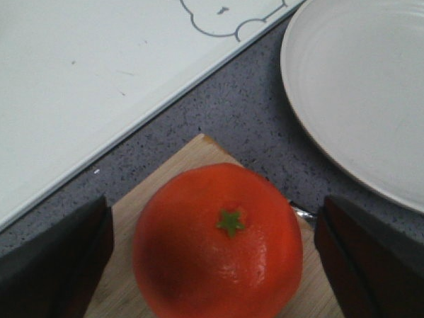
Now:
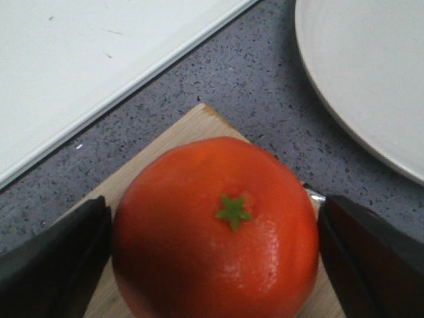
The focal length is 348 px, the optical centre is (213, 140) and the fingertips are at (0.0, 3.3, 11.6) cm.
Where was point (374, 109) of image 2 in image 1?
[353, 136]
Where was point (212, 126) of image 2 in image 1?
[211, 152]
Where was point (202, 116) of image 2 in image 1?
[202, 144]
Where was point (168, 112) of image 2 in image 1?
[173, 141]
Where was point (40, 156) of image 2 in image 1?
[64, 180]
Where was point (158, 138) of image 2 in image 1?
[164, 163]
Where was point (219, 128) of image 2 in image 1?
[217, 154]
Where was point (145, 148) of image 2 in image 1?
[153, 172]
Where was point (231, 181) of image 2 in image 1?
[229, 199]
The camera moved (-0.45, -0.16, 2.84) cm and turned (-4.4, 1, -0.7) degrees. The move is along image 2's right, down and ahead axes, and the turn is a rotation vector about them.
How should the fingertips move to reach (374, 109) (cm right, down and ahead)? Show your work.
Match in image 1: (353, 136)
Lens distortion: small
Corrected for the turn = (353, 136) rotated by (4.4, -1, 0.7) degrees = (347, 111)
Disparity in x = 347 - 374 = -27 px
Pixels from centre = 347 - 213 = 134 px
Depth = (focal length · move right - pixels from centre · move ahead) / disparity = (348 · (-0.45) - 134 · 2.84) / (-27) = (-156.6 - 380.56) / (-27) = -537.16 / (-27) = 19.9 cm
Right of the camera = (x - centre x) · depth / focal length = (374 - 213) · 19.9 / 348 = 9.2 cm
Down from the camera = (y - centre y) · depth / focal length = (109 - 140) · 19.9 / 348 = -1.8 cm
Offset = (right, down, depth) - fingertips = (9.2, -1.8, 19.9) - (0.0, 3.3, 11.6) = (9.2, -5.1, 8.3) cm
Between the fingers? no
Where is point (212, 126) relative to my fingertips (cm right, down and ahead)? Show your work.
Match in image 1: (211, 152)
Lens distortion: small
Corrected for the turn = (211, 152) rotated by (4.4, -1, 0.7) degrees = (205, 125)
Disparity in x = 205 - 212 = -7 px, too small to triangulate
Estimated depth ≈ 16.8 cm
Right of the camera = (x - centre x) · depth / focal length = (212 - 213) · 16.8 / 348 = 0.0 cm
Down from the camera = (y - centre y) · depth / focal length = (126 - 140) · 16.8 / 348 = -0.7 cm
Offset = (right, down, depth) - fingertips = (0.0, -0.7, 16.8) - (0.0, 3.3, 11.6) = (0.0, -4.0, 5.2) cm
Between the fingers? no
